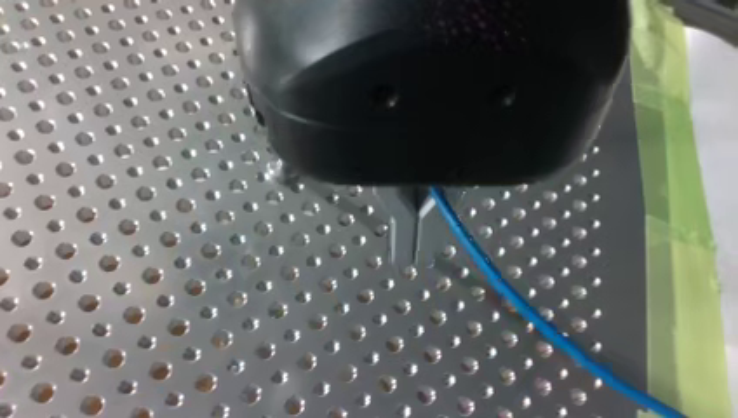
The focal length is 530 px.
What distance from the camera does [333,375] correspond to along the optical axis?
24.9 centimetres

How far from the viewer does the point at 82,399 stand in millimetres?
220

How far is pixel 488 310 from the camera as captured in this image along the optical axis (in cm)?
28.5

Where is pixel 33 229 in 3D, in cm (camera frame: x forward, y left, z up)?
(24.6, 15.8, -0.2)

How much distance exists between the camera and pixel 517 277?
0.299m

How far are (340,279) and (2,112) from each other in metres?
0.193

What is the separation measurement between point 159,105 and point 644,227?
30.3 cm

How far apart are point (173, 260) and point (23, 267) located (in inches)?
2.48

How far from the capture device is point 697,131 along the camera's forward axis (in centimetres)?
39.7

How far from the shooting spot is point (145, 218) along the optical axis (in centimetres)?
26.2

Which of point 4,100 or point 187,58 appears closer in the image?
point 4,100

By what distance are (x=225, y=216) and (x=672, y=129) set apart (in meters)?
0.325

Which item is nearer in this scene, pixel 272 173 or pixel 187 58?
pixel 272 173

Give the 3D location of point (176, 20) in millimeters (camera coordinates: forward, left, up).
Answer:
(324, 121, 126)

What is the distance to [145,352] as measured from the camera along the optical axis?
23.4 centimetres

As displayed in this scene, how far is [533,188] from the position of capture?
1.088 ft

